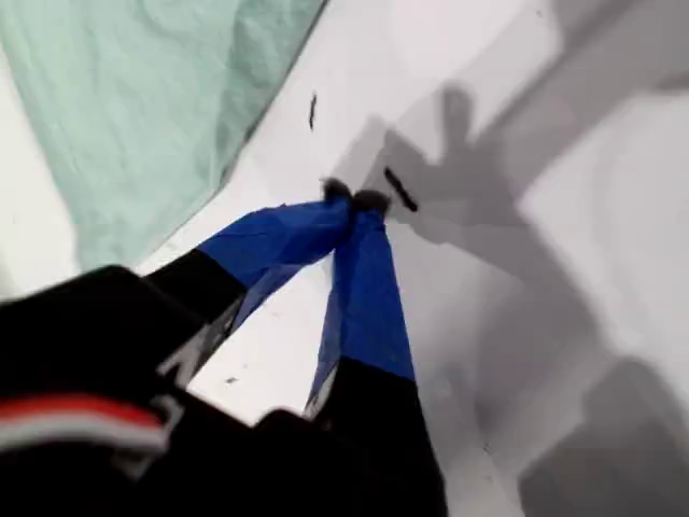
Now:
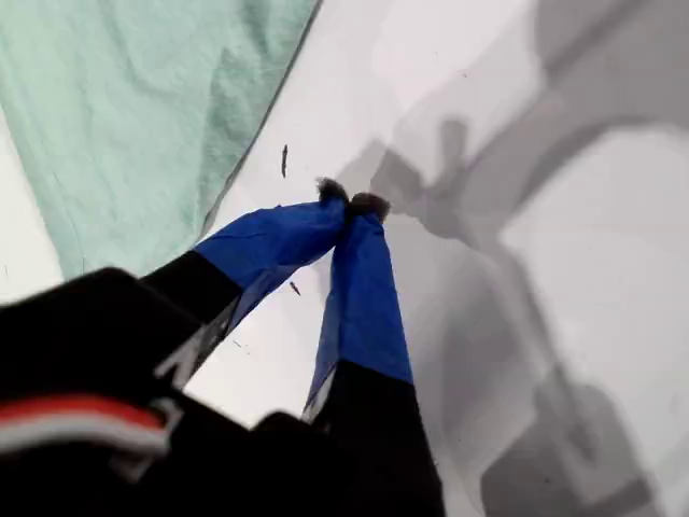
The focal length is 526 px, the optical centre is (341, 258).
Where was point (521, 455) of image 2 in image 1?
[564, 458]
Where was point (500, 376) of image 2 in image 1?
[547, 371]
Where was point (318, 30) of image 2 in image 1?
out of view
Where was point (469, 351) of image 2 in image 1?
[513, 341]
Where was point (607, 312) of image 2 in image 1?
out of view
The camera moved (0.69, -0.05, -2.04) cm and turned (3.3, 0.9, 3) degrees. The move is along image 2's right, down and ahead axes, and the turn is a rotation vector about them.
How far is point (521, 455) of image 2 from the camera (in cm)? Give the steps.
Same point in image 1: (564, 458)
Lens distortion: small
Without the rotation = (564, 458) rotated by (-3.3, -0.9, -3) degrees = (570, 480)
Shift in x = 570 − 521 = 49 px
Pixels from centre = 570 − 341 = 229 px
Depth = (focal length × move right − pixels from centre × move ahead) ÷ shift = (526 × 0.69 − 229 × (-2.04)) ÷ 49 = (362.94 − (-467.16)) ÷ 49 = 830.1 ÷ 49 = 16.9 cm
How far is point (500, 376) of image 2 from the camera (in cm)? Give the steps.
Same point in image 1: (547, 371)
Lens distortion: small
Without the rotation = (547, 371) rotated by (-3.3, -0.9, -3) degrees = (547, 391)
Shift in x = 547 − 500 = 47 px
Pixels from centre = 547 − 341 = 206 px
Depth = (focal length × move right − pixels from centre × move ahead) ÷ shift = (526 × 0.69 − 206 × (-2.04)) ÷ 47 = (362.94 − (-420.24)) ÷ 47 = 783.18 ÷ 47 = 16.7 cm
